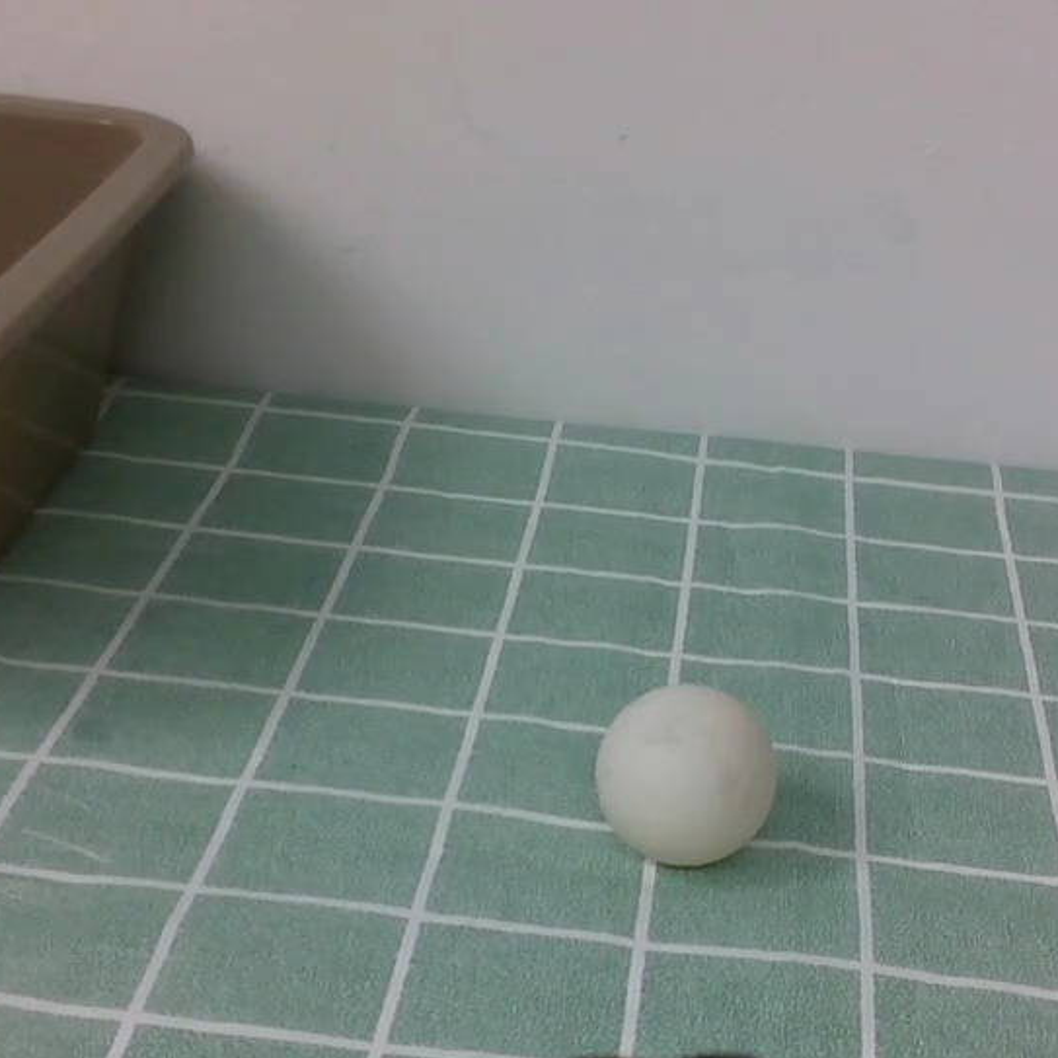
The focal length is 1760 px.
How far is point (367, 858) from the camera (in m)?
0.394
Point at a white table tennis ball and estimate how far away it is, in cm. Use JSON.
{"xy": [684, 766], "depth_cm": 38.0}
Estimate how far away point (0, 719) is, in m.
0.429
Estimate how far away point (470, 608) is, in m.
0.491
